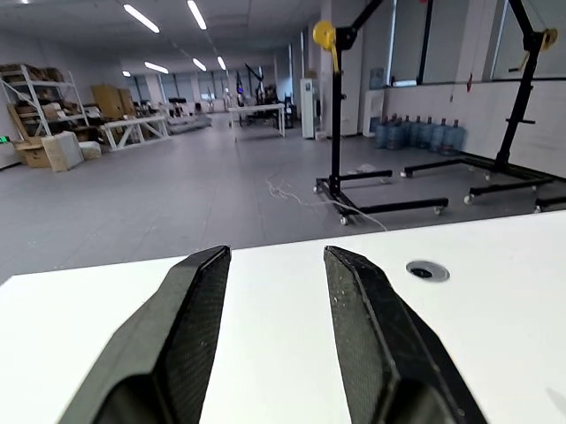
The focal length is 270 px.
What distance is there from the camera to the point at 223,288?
0.299ft

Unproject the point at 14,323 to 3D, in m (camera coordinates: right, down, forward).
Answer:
(-0.387, 0.134, 0.380)

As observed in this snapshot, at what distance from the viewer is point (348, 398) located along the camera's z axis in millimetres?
73

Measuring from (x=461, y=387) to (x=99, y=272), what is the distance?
0.56 m

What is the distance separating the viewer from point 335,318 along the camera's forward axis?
0.296ft

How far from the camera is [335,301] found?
0.297 ft

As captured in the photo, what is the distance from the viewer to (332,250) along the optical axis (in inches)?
3.67

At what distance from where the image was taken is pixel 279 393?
26.9 cm

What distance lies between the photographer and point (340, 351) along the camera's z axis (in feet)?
0.27

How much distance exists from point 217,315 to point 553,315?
43.6cm

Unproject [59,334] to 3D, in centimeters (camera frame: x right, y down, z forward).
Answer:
(-30.0, 13.9, 35.8)

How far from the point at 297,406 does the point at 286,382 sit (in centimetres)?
2.7

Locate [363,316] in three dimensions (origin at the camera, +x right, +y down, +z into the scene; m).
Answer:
(0.019, 0.020, 0.064)

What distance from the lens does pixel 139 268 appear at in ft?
1.59

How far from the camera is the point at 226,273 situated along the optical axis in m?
0.09
